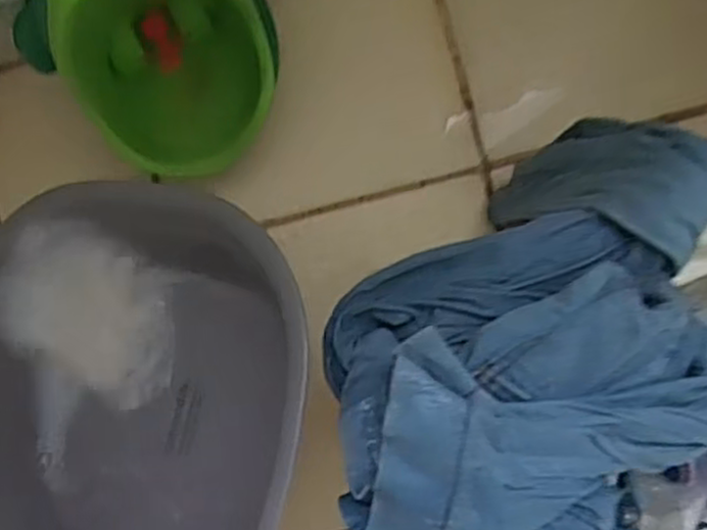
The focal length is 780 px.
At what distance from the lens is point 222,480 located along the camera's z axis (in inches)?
22.19

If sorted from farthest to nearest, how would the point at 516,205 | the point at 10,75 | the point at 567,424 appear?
1. the point at 10,75
2. the point at 516,205
3. the point at 567,424

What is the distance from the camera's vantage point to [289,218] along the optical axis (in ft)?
2.459

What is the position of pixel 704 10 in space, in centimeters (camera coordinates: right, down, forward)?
(31.1, -23.3, 80.2)

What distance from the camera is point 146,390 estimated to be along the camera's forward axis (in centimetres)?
59.6

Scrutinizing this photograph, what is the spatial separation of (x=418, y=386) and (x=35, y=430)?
346 mm

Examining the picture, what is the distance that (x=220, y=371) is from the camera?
23.23 inches

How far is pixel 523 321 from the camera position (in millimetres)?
464

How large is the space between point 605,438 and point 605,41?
516 millimetres

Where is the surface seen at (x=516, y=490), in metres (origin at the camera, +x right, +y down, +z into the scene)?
(0.080, 0.118, 0.422)

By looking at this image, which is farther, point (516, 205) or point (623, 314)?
point (516, 205)

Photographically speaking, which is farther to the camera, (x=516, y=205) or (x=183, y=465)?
(x=516, y=205)

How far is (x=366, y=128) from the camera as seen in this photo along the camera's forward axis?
0.750 metres

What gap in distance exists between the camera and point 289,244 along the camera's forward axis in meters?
0.750

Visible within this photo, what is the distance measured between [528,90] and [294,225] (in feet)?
0.961

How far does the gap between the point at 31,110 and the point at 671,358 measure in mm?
621

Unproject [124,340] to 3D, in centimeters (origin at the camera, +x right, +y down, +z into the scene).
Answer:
(-18.8, 6.2, 60.4)

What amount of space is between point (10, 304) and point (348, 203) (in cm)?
33.1

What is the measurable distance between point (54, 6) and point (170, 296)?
0.759 ft

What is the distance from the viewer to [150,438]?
1.917 ft

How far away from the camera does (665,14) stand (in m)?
0.815

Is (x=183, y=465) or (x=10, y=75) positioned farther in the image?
(x=10, y=75)

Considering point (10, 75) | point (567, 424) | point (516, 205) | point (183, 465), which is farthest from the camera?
point (10, 75)
